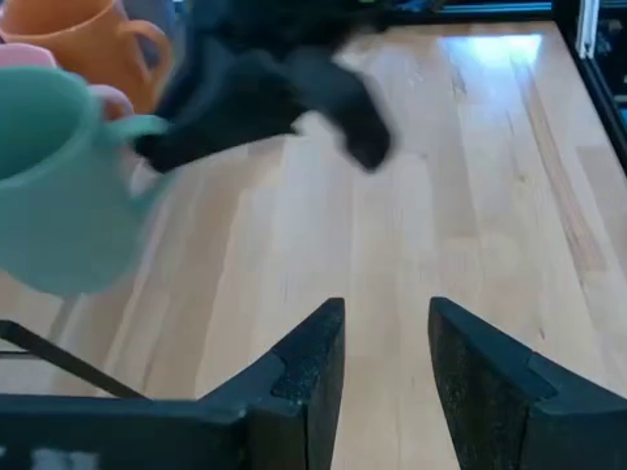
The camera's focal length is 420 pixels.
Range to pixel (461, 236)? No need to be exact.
18 in.
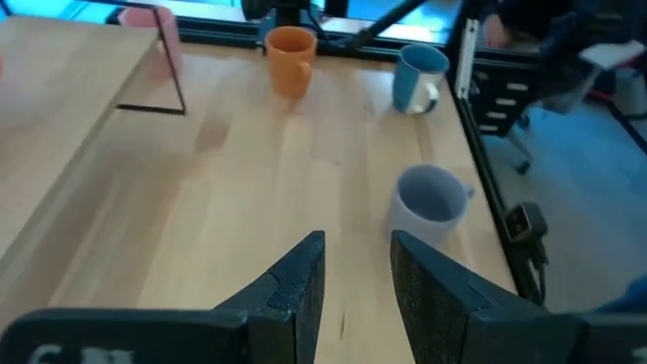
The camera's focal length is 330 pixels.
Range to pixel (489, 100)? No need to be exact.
32 in.
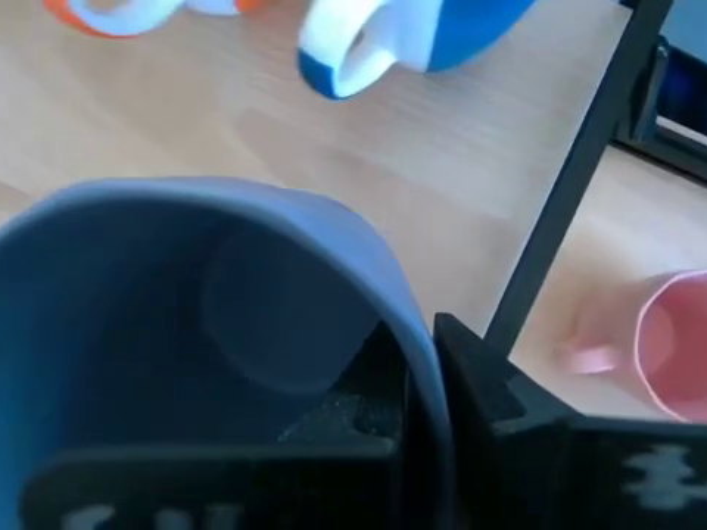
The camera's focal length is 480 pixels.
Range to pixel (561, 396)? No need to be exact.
13 in.
